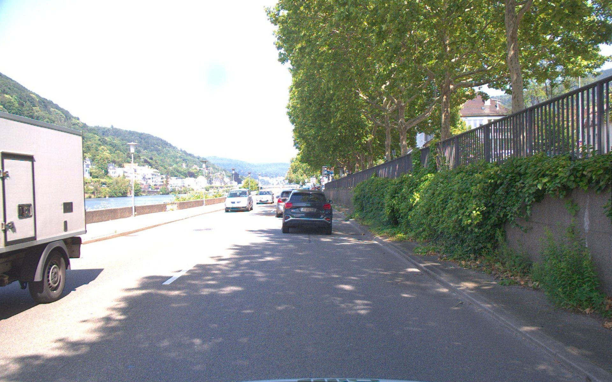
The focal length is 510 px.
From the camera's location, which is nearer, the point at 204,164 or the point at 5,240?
the point at 5,240

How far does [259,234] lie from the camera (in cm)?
1792

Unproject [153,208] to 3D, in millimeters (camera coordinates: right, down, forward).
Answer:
(-10184, 1252, 33240)

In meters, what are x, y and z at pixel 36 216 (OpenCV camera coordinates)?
(-3.55, 0.36, 6.66)

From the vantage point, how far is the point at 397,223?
17.5 meters

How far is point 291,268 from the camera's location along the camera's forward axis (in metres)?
10.2

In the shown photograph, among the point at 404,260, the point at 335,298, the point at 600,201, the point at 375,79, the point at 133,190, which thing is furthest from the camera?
the point at 133,190

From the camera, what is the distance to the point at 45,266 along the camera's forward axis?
8.25 metres

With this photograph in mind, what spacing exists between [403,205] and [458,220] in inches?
210

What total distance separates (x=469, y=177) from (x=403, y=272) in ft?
7.09

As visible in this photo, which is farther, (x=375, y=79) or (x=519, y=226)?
(x=375, y=79)

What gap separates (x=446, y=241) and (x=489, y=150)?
7.08 ft

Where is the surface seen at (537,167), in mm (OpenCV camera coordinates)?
(3200, -270, 7273)

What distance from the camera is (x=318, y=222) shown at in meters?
17.6

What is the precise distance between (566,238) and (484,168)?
3.23 m

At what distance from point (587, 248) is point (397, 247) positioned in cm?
685

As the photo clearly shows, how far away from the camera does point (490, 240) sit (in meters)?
9.35

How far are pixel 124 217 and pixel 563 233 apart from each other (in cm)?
2482

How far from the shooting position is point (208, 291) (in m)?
7.83

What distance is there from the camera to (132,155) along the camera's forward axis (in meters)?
29.0

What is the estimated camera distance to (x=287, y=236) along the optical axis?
17.3 metres

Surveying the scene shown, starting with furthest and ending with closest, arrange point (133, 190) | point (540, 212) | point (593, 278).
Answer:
point (133, 190), point (540, 212), point (593, 278)

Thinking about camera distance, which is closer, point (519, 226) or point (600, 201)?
point (600, 201)
